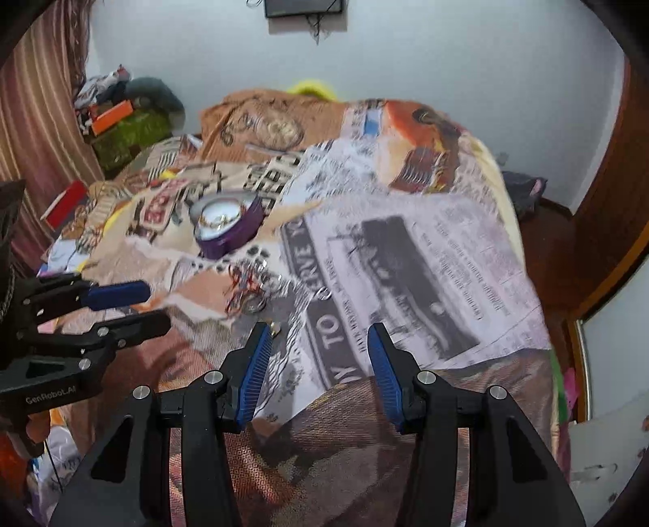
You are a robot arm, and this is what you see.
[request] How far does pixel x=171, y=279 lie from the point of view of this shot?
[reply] About 26.1 cm.
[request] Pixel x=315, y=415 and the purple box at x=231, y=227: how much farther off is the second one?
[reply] About 14.5 cm.
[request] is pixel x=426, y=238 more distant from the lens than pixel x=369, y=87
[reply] No.
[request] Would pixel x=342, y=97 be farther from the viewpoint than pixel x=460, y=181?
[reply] Yes.
